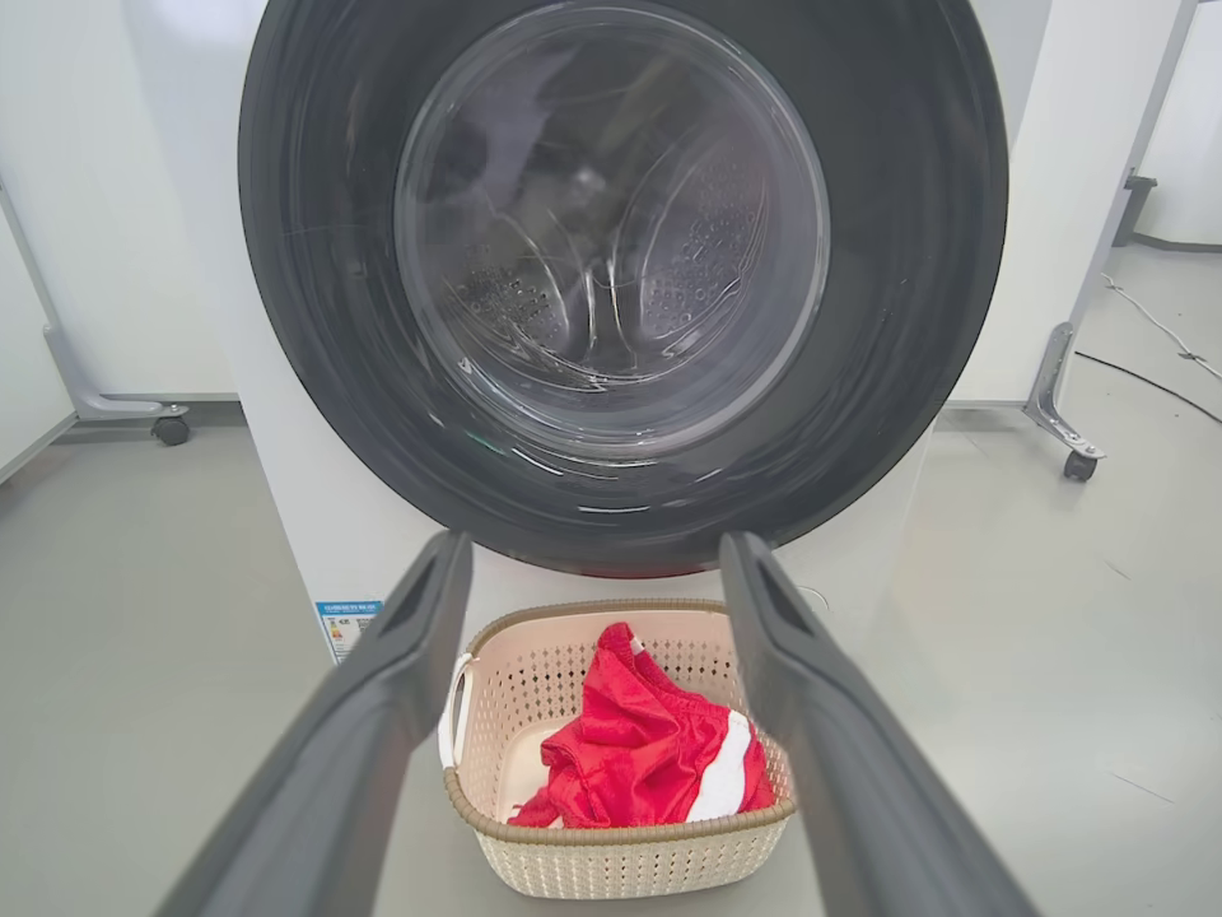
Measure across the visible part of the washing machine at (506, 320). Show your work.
Actual size ≈ 52.5 cm
Edge pixels: (215, 320), (982, 320)
Apparent size = 982 - 215 = 767 px
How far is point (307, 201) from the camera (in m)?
0.405
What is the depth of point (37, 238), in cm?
94.8
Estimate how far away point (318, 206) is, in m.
0.409
